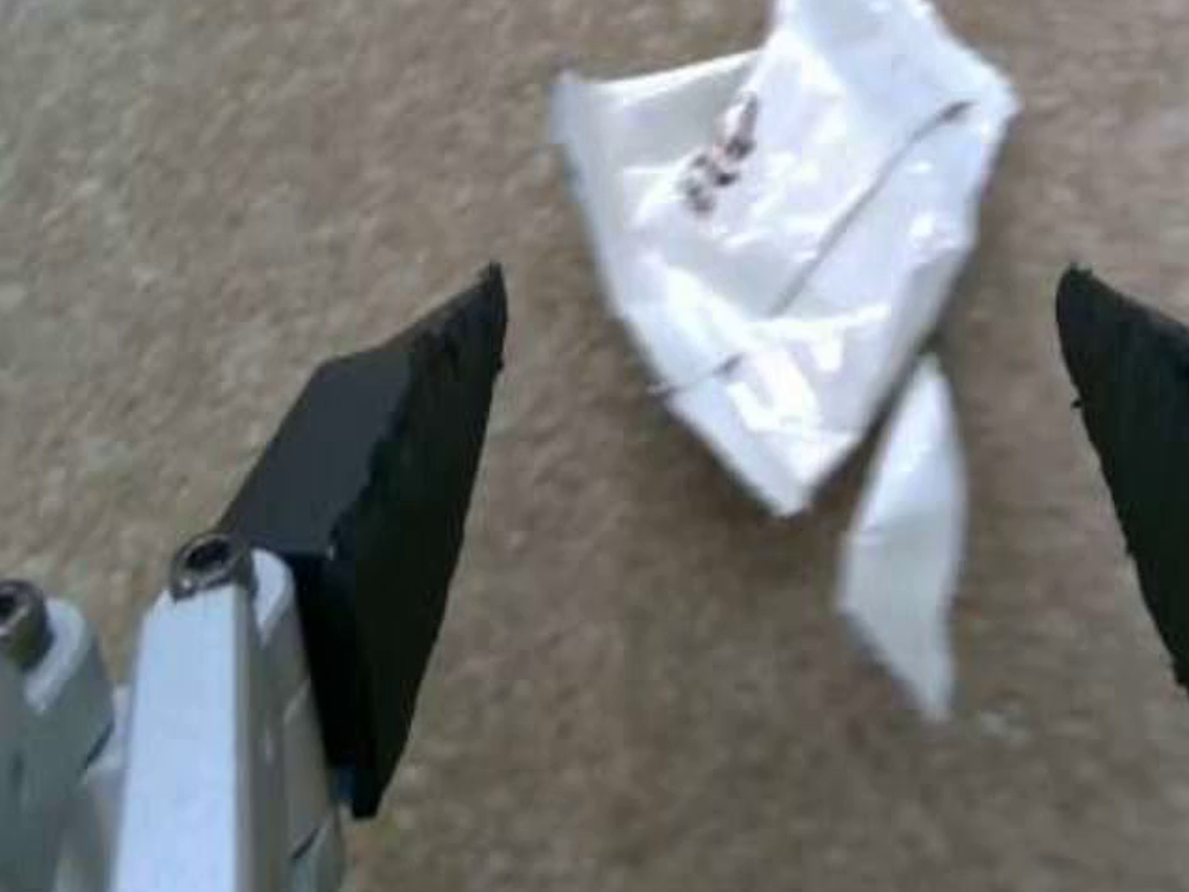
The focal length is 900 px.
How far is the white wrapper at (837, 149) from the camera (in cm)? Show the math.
Physical size ≈ 7.4 cm
Endpoints: (634, 336), (955, 41)
Apparent size = sqrt((955 - 634)^2 + (336 - 41)^2) = 436 px
Depth = focal length * physical size / apparent size = 900 * 7.4 / 436 = 15.3 cm
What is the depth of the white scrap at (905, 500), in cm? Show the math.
Physical size ≈ 4.1 cm
Endpoints: (893, 671), (916, 367)
Apparent size = sqrt((916 - 893)^2 + (671 - 367)^2) = 305 px
Depth = focal length * physical size / apparent size = 900 * 4.1 / 305 = 12.1 cm
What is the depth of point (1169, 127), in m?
0.169
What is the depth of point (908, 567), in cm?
11.3
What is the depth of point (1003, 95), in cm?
16.1
